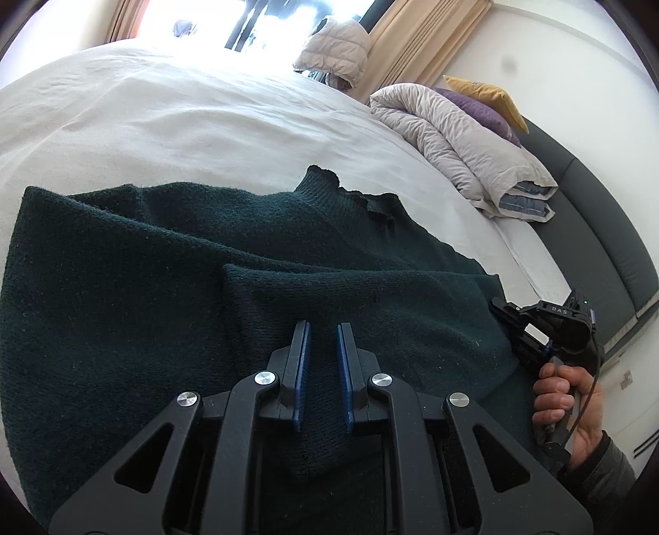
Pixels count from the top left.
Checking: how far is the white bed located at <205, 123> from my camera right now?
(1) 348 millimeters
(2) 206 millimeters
(2)
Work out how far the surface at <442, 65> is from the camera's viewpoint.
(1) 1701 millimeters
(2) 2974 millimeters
(1)
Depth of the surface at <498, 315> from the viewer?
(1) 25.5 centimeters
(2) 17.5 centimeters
(1)
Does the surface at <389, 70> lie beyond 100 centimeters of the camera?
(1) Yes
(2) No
(1)
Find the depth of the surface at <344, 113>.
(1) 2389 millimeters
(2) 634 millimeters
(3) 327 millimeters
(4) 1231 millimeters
(2)
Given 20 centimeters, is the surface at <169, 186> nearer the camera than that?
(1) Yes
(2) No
(1)
